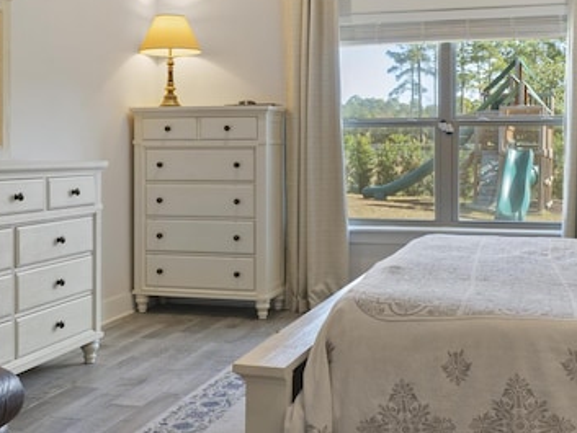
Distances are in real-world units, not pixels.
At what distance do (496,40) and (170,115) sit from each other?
214 cm

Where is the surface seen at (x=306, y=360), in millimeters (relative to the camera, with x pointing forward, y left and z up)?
(2057, -50, -390)

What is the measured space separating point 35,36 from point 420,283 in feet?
9.10

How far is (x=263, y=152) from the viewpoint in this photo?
474 centimetres

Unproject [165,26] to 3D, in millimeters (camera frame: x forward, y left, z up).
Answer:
(4926, 801, 1242)

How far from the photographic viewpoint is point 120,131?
4.93m

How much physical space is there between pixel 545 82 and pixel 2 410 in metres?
3.86

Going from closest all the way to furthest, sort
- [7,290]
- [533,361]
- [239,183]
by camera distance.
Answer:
[533,361], [7,290], [239,183]

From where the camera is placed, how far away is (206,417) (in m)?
2.99

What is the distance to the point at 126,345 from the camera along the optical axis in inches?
164

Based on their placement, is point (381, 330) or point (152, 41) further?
point (152, 41)

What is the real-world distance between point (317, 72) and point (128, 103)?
1.27 m

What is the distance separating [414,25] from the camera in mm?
4856

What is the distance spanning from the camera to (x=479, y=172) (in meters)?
4.95

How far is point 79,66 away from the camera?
4.42m

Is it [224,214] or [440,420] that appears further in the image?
[224,214]

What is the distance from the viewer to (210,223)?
15.9 feet

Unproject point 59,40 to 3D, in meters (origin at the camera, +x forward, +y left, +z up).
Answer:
(4.22, 1.27, 0.99)

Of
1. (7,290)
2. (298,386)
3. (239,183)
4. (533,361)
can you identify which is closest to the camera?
(533,361)

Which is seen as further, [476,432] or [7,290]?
[7,290]

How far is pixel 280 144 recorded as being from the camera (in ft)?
16.4

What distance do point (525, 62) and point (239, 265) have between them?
88.7 inches

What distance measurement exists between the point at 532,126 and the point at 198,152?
2162 millimetres
